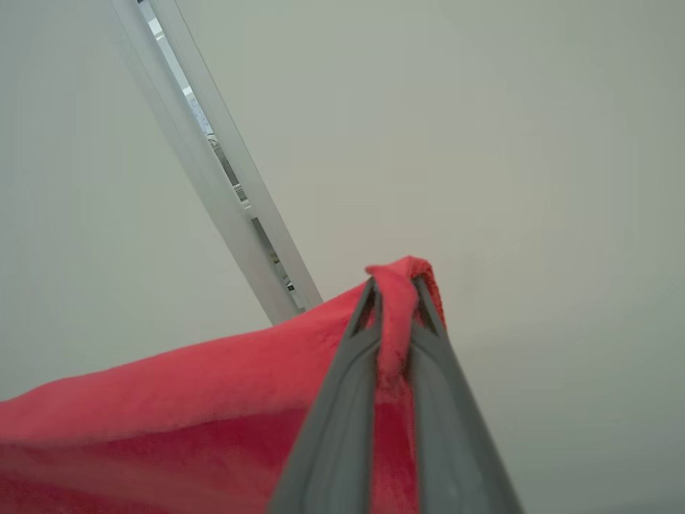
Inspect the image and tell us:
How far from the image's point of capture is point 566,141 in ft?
1.134

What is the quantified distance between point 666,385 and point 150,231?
0.700 meters

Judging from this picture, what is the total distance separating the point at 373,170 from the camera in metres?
0.402

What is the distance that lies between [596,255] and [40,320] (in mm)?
796

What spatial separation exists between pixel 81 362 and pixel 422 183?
0.598 meters

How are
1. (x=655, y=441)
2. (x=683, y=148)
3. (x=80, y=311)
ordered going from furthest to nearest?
(x=80, y=311)
(x=655, y=441)
(x=683, y=148)

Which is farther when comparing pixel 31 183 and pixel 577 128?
pixel 31 183

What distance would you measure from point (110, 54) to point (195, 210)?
0.201 m

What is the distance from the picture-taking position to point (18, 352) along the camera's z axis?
0.622 meters

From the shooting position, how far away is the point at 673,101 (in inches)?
12.23

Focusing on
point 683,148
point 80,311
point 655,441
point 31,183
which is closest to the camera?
point 683,148

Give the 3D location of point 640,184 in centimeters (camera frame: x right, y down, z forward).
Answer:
(31.8, -7.8, 34.0)

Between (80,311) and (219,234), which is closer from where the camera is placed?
(219,234)

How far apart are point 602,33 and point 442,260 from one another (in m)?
0.281

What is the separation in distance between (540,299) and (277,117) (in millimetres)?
375

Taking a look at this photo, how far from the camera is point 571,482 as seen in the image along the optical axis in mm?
472

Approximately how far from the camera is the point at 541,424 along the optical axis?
0.453 m

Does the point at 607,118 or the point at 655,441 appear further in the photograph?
the point at 655,441

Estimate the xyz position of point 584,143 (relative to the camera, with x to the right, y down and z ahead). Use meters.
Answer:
(0.254, -0.119, 0.342)

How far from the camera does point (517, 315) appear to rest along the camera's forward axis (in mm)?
414

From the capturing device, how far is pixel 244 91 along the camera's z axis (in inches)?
16.04

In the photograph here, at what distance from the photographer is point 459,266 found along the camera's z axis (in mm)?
412

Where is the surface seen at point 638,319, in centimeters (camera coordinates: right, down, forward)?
(35.5, 7.5, 38.2)
